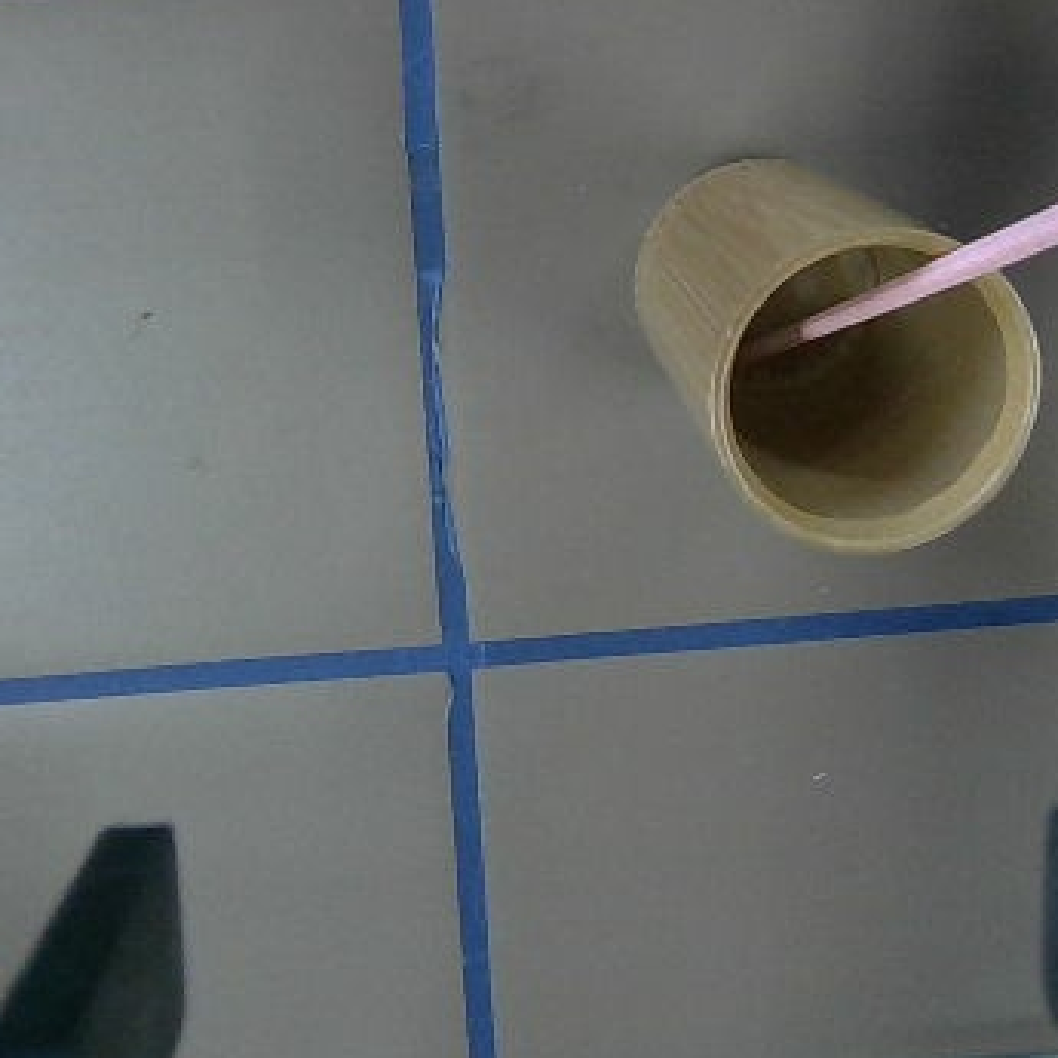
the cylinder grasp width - 0.079 m.
